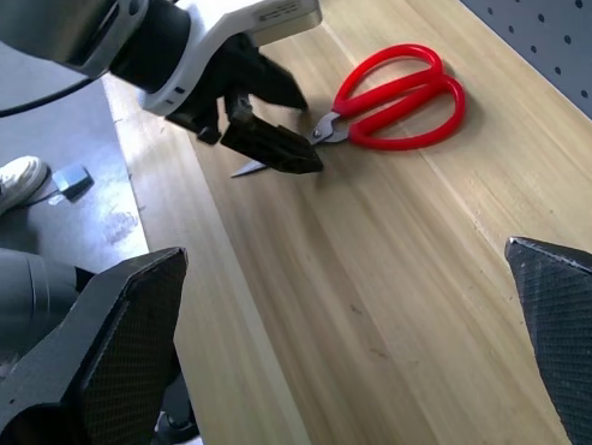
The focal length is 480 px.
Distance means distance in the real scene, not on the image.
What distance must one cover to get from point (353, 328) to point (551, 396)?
17.8cm

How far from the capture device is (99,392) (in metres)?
0.06

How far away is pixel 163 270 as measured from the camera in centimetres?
8.8

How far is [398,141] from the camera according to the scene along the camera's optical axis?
306 mm

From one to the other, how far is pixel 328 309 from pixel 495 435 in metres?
0.10

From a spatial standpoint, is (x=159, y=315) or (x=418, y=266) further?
(x=418, y=266)

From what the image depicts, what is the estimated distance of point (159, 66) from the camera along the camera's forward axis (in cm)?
24.7

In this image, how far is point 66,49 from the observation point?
219 millimetres

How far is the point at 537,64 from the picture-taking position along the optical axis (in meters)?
0.30

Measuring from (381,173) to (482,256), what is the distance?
8.3 centimetres

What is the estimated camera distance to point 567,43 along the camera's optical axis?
0.896 feet

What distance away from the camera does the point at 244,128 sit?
27.2 centimetres

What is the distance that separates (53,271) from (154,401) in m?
0.38

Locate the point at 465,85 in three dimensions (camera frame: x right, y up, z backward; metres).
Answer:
(0.116, 0.093, -0.322)

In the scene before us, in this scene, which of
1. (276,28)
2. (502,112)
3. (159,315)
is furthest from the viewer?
(502,112)

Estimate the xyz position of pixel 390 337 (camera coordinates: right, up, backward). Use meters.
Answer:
(0.051, -0.062, -0.252)

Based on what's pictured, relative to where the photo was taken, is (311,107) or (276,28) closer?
(276,28)

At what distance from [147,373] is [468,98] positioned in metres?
0.30

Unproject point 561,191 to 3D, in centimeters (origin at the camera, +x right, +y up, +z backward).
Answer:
(15.2, 1.8, -26.7)

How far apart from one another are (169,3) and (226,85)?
0.166ft

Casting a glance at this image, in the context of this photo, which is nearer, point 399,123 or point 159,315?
point 159,315

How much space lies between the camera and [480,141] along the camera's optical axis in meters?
0.30

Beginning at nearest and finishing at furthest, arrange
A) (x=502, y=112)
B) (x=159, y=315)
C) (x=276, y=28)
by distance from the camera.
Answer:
1. (x=159, y=315)
2. (x=276, y=28)
3. (x=502, y=112)
